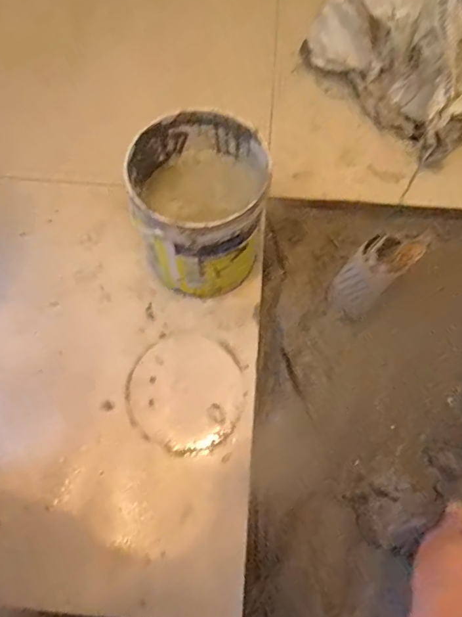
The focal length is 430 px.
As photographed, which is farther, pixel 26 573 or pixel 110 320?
pixel 110 320

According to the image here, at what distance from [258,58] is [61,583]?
2.917 feet

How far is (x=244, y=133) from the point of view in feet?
1.734

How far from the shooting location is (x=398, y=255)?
0.535 m

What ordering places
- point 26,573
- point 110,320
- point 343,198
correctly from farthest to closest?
point 343,198 → point 110,320 → point 26,573

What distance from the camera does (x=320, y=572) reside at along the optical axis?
54.4 centimetres

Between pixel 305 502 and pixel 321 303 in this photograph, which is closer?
pixel 305 502

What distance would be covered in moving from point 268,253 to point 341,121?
29.8 centimetres

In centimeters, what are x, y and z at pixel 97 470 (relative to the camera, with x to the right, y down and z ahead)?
(-17.2, 20.7, 55.7)

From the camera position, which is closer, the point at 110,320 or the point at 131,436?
the point at 131,436

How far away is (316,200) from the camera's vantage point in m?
0.731

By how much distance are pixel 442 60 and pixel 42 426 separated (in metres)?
0.771

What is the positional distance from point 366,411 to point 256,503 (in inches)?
7.50

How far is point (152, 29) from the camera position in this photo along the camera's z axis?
0.907 metres

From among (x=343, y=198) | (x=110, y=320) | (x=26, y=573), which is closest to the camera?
(x=26, y=573)

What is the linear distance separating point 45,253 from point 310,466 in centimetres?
50.0

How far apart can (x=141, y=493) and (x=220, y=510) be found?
101 mm

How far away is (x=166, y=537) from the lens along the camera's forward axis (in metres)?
0.533

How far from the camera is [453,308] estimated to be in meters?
0.670

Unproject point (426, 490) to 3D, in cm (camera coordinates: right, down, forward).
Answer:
(24.9, 23.1, 57.2)

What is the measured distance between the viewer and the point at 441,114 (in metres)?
0.658

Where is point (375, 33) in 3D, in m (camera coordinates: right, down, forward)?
(0.237, -0.451, 0.705)

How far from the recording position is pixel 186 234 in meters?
0.478
